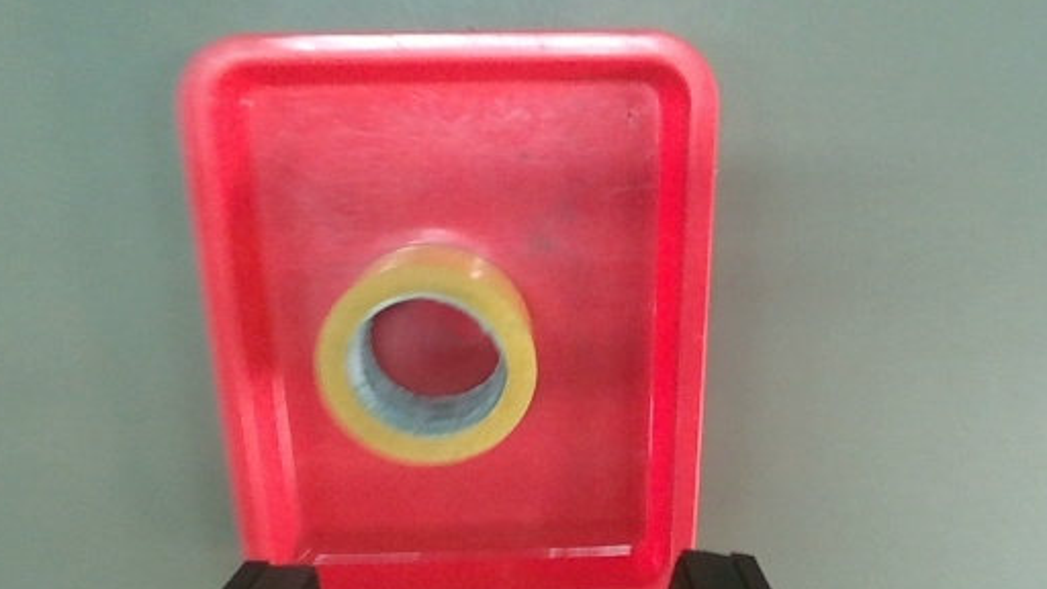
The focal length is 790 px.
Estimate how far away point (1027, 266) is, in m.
0.458
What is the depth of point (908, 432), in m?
0.487
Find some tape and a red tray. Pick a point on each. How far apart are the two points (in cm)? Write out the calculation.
Tape: pixel (418, 430), depth ≈ 42.9 cm
Red tray: pixel (551, 154), depth ≈ 42.6 cm
Offset across the image ≈ 16.5 cm
Depth offset = 42.9 − 42.6 = 0.3 cm
Straight-line distance = √(offset across the image² + depth offset²) = √(16.5² + 0.3²) = 16.5 cm
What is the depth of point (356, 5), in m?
0.401
